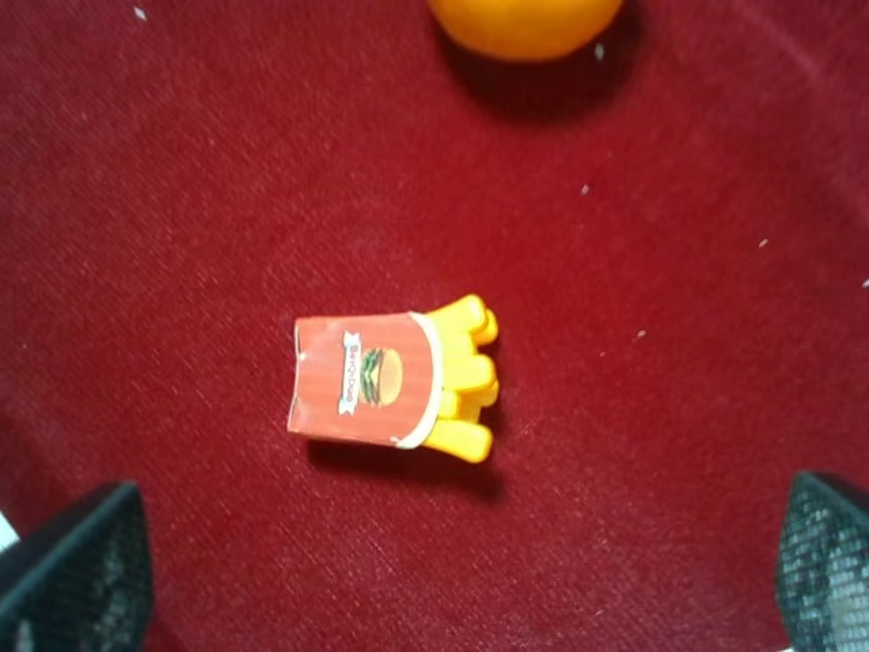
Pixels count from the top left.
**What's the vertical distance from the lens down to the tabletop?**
28.2 cm

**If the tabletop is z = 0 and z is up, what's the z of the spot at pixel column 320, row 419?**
2.8 cm

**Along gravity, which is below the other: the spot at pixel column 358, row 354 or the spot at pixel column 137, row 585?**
The spot at pixel column 358, row 354

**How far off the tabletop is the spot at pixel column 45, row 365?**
0.0 cm

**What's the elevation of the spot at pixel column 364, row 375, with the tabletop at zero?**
3.0 cm

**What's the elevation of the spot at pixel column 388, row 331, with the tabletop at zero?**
3.1 cm

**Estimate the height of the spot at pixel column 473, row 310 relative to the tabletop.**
3.3 cm

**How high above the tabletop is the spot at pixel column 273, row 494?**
0.0 cm

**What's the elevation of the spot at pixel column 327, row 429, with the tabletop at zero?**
2.8 cm

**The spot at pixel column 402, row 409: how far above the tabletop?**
3.2 cm

